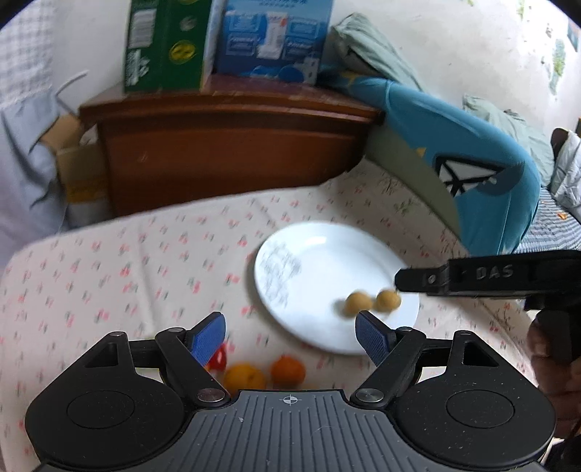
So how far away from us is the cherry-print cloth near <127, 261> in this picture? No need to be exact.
Approximately 29 cm.
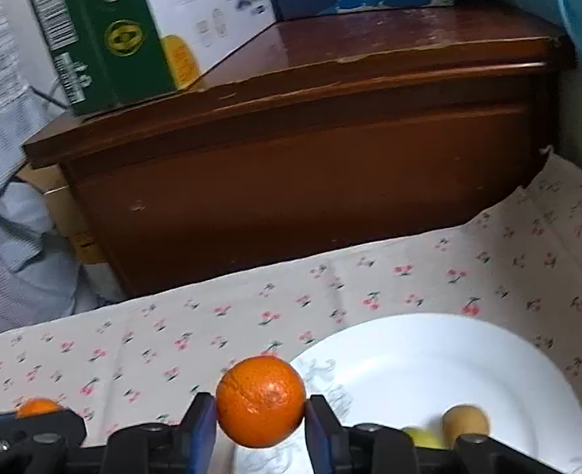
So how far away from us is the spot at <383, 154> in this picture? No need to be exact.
Approximately 40 cm.
